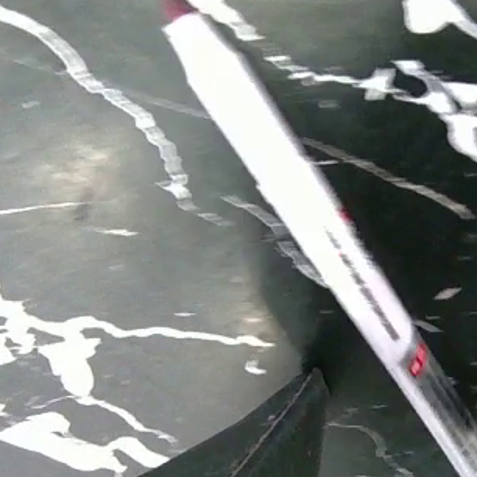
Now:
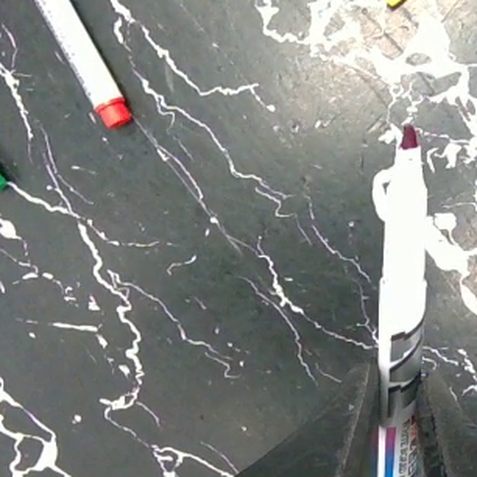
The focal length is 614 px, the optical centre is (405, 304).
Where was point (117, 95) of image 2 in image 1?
out of view
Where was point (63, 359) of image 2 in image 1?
out of view
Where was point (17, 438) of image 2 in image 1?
out of view
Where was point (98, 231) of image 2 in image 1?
out of view
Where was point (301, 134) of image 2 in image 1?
out of view
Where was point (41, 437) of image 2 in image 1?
out of view
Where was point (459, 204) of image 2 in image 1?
[54, 401]
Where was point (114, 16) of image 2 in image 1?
out of view
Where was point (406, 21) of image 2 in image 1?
out of view
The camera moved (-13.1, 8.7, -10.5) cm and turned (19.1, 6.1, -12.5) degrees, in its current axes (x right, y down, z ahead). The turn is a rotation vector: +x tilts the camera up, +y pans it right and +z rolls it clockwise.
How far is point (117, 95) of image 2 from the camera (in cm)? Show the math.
Same point in image 1: out of view, so can't triangulate
Depth: about 21.3 cm
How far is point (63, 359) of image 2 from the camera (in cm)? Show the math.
Same point in image 1: out of view, so can't triangulate
Depth: about 24.8 cm
